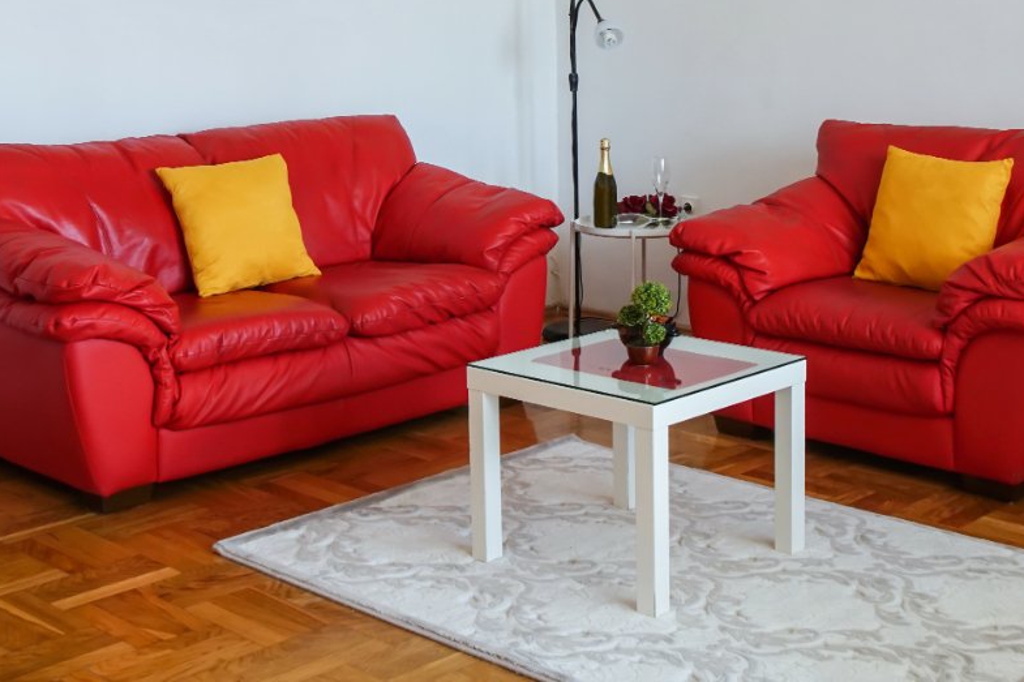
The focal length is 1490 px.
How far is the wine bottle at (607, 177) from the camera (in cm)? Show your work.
Opposite edges: (605, 138), (605, 228)
Actual size ≈ 32.5 cm
Size in the image = 228 - 138 = 90 px
Depth = focal length * actual size / size in the image = 1490 * 32.5 / 90 = 538.1 cm
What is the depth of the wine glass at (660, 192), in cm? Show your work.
Opposite edges: (660, 158), (660, 220)
Actual size ≈ 22.7 cm
Size in the image = 220 - 158 = 62 px
Depth = focal length * actual size / size in the image = 1490 * 22.7 / 62 = 545.5 cm
